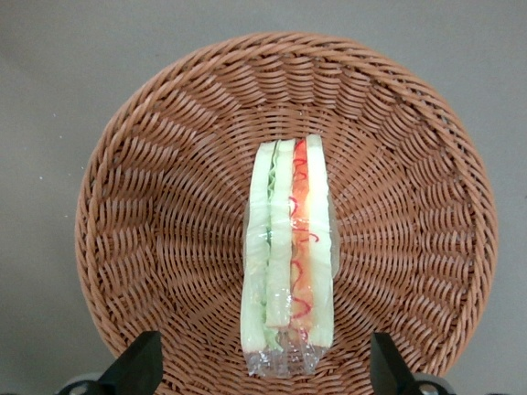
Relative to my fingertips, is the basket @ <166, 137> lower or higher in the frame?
Higher
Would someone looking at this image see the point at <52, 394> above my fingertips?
No
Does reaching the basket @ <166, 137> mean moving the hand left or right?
Left
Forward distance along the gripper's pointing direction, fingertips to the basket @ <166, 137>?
11.4 cm
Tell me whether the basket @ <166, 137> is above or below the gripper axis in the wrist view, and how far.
9.9 cm up
